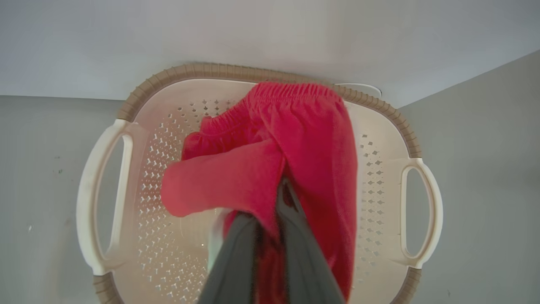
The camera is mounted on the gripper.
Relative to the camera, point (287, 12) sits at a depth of 5.0 in.
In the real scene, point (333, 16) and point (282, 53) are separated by 2.1 in, point to point.
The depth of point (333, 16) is 5.1 in.
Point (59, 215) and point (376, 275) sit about 15.9 in from each other.
